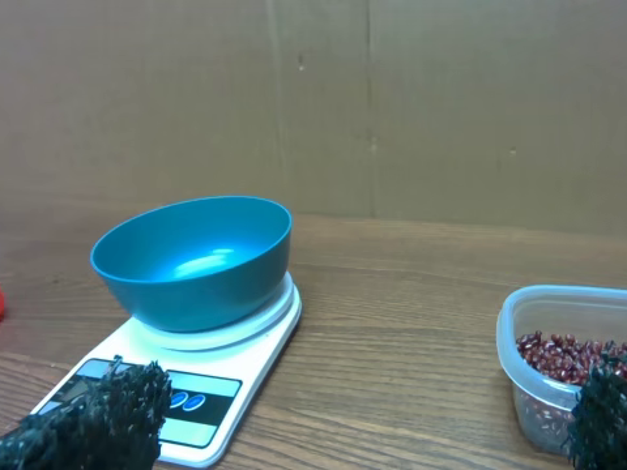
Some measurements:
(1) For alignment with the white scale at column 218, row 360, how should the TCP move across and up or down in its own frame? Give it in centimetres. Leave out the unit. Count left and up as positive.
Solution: [12.8, -16.4]
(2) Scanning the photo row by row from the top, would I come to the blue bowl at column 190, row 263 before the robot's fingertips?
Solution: yes
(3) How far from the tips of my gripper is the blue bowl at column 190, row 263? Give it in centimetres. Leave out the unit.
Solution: 39.6
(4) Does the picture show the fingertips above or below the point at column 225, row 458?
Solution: above
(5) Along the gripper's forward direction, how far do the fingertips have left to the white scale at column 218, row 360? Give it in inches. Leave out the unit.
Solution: 7.6
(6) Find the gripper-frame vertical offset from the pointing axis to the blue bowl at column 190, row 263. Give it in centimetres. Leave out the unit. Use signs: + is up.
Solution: -14.0
